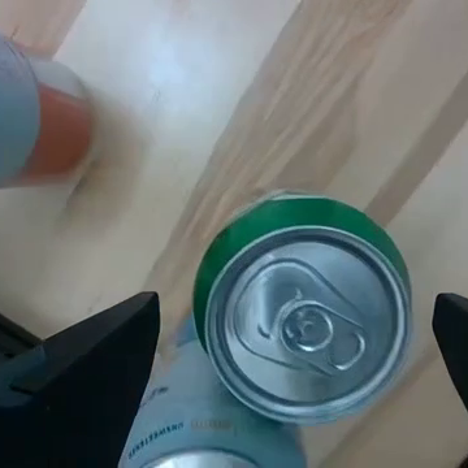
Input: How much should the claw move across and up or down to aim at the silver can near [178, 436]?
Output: Jog 3.2 cm to the left and 3.8 cm down.
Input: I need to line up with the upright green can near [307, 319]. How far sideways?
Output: Approximately 0.3 cm to the right.
